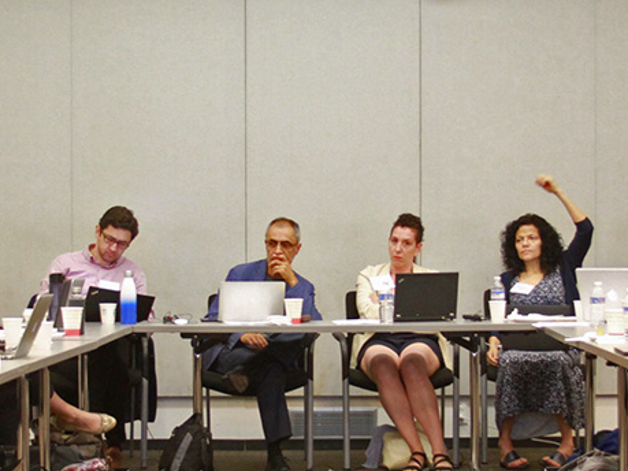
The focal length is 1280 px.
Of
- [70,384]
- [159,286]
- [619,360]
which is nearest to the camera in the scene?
[619,360]

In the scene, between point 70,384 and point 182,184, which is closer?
point 70,384

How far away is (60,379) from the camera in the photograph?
586 cm

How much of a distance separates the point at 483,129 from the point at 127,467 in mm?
2706

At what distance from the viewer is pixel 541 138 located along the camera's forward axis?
283 inches

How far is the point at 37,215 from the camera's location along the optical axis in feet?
23.6

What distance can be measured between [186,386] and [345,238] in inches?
48.0

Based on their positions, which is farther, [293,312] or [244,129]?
[244,129]

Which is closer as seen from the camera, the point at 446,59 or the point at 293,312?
the point at 293,312

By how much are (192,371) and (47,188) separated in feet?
4.35

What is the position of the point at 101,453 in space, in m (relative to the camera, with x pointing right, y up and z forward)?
(-1.00, -1.03, 5.96)

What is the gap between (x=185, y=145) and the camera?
720 cm

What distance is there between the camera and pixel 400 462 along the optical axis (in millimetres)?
6137

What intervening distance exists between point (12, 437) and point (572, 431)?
8.85 feet

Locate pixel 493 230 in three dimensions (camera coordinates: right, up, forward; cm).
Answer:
(100, 2, 717)

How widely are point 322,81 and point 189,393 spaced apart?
6.22 ft

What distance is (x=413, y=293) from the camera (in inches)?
238

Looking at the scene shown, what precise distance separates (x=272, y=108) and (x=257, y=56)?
0.98 ft

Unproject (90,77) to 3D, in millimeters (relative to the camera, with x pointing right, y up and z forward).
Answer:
(-1248, 880, 7215)

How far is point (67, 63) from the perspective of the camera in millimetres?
7211

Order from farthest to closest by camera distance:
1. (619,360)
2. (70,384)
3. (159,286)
(159,286)
(70,384)
(619,360)

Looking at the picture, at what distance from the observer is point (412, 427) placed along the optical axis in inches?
242

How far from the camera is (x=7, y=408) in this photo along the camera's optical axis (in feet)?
16.9
